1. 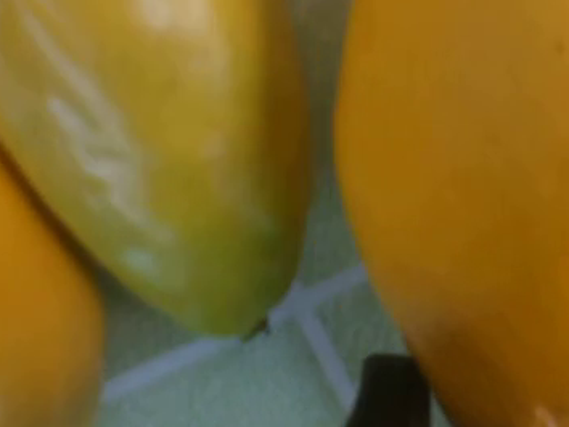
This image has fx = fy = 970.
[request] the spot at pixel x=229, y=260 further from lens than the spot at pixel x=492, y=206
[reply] yes
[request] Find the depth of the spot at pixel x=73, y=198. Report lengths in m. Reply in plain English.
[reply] The range from the camera to the spot at pixel x=73, y=198 is 0.104 metres.
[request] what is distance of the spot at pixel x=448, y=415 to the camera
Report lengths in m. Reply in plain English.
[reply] From the viewpoint of this photo, the spot at pixel x=448, y=415 is 0.097 metres away.
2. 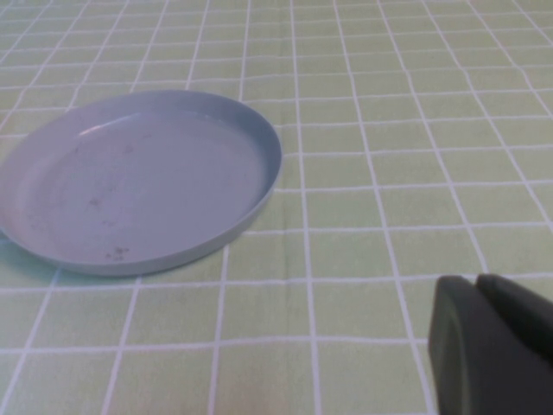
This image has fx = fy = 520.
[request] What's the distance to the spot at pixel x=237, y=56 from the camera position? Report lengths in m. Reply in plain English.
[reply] The spot at pixel x=237, y=56 has a depth from the camera of 0.520 metres.
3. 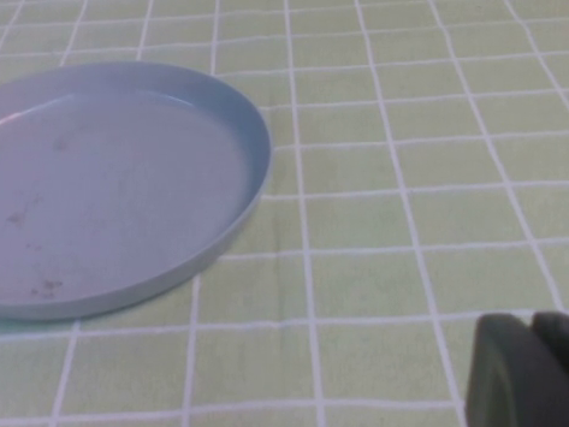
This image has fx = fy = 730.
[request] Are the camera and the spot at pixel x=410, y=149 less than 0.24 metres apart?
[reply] no
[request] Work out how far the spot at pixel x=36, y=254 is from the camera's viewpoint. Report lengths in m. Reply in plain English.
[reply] The picture puts the spot at pixel x=36, y=254 at a depth of 0.335 metres.
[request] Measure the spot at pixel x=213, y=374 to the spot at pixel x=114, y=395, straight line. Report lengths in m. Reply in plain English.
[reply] Measured point to point, the spot at pixel x=213, y=374 and the spot at pixel x=114, y=395 are 0.038 metres apart.
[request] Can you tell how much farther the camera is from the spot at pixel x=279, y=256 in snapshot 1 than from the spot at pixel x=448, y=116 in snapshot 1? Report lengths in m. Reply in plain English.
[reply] Compared with the spot at pixel x=448, y=116 in snapshot 1, the spot at pixel x=279, y=256 in snapshot 1 is farther from the lens by 0.031 metres.
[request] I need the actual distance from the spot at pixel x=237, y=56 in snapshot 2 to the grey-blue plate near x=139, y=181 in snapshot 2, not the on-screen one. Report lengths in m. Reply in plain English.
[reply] Straight-line distance, the spot at pixel x=237, y=56 in snapshot 2 to the grey-blue plate near x=139, y=181 in snapshot 2: 0.208 metres.
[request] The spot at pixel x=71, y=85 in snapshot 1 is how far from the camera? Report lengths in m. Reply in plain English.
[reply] From the lens, the spot at pixel x=71, y=85 in snapshot 1 is about 0.095 metres away.
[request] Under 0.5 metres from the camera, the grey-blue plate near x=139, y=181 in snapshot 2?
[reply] yes
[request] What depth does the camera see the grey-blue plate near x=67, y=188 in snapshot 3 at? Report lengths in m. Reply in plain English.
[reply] From the lens, the grey-blue plate near x=67, y=188 in snapshot 3 is about 0.371 metres away.
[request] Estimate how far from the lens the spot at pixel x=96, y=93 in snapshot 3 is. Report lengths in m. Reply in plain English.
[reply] The depth of the spot at pixel x=96, y=93 in snapshot 3 is 0.433 metres.
